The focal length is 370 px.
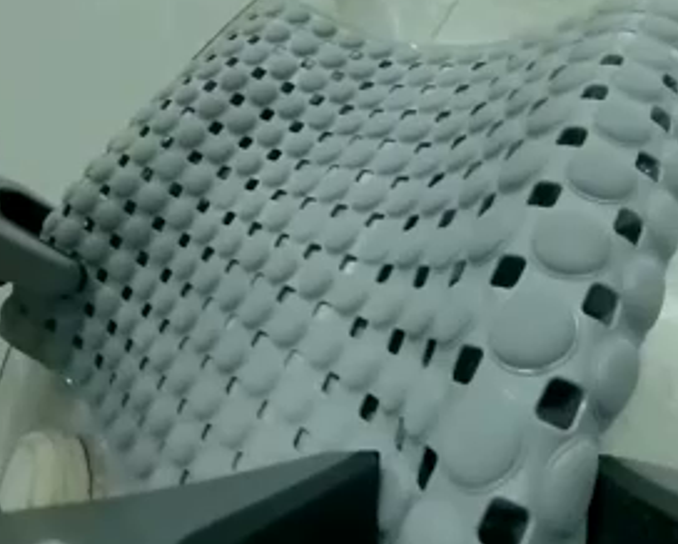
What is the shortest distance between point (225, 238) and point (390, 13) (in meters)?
0.284

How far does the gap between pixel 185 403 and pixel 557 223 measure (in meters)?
0.191

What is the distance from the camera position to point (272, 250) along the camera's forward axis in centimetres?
17.7

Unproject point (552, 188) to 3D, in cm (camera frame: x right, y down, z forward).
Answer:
(5.3, -2.2, 8.3)

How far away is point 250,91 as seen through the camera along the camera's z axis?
0.710 ft

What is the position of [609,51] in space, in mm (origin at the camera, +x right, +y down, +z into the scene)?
(85, -79, 93)

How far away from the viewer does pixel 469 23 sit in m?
0.266

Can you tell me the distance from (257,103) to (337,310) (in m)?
0.128

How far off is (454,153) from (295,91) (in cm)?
11.8

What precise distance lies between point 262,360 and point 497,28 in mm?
284

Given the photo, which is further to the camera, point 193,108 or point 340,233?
point 193,108

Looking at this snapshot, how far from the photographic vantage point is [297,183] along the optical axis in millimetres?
184

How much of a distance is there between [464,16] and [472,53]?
3.22 inches

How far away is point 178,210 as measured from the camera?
10.57 inches

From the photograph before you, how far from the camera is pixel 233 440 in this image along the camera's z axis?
0.152m

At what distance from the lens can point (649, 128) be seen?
0.076 meters

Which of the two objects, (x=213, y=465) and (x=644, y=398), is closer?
(x=644, y=398)

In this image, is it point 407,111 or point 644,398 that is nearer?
point 644,398

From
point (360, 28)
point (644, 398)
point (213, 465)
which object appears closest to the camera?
point (644, 398)

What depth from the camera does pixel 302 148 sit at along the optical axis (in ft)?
0.634

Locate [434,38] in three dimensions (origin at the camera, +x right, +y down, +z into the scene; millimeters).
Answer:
(67, -195, 277)

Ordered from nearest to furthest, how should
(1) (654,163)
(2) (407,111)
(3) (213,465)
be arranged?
(1) (654,163) < (3) (213,465) < (2) (407,111)

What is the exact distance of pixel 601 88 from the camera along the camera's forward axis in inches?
3.37
